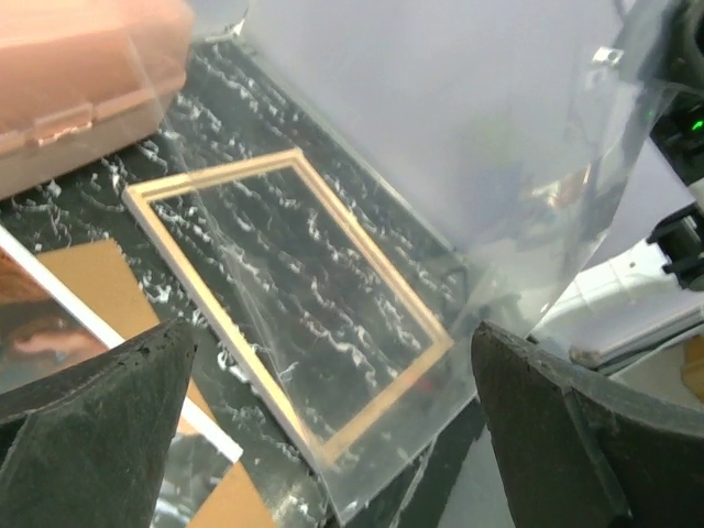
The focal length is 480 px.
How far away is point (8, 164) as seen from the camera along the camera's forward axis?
48.4 cm

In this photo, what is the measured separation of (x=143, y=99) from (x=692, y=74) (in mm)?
579

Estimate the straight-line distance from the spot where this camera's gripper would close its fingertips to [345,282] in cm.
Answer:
61.5

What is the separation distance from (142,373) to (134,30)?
536 millimetres

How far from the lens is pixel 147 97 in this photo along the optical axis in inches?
23.98

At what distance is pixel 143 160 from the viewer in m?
0.68

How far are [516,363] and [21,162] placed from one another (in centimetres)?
56.9

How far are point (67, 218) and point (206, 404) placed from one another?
283 mm

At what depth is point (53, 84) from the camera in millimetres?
467

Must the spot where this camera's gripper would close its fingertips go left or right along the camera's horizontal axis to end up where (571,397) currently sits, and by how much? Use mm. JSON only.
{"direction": "right", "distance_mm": 47}

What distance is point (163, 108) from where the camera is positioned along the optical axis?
2.196ft

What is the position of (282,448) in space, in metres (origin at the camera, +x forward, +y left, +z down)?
(0.549, 0.081, 0.215)

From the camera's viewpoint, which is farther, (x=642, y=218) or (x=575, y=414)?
(x=642, y=218)

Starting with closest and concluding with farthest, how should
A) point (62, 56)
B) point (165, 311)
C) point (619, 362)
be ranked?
1. point (62, 56)
2. point (165, 311)
3. point (619, 362)

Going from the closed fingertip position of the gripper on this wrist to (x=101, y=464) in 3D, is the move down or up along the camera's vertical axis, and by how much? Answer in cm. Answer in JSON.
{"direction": "down", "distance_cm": 2.0}

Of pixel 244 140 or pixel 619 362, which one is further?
pixel 619 362

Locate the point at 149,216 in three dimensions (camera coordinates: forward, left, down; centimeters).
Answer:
(61.5, 26.6, -6.3)

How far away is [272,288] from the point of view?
0.67 meters

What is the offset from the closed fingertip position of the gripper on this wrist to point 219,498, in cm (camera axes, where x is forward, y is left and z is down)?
(32.9, 12.9, 22.1)

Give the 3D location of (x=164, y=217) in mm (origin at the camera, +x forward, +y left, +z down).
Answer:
(642, 256, -64)

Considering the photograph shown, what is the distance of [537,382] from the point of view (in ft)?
0.33

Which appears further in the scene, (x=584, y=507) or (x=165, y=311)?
(x=165, y=311)

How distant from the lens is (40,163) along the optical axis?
0.53 metres

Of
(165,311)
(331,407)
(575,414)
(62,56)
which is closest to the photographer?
(575,414)

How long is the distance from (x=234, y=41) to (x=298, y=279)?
59.3cm

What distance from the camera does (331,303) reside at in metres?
0.72

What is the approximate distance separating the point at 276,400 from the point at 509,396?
0.49 meters
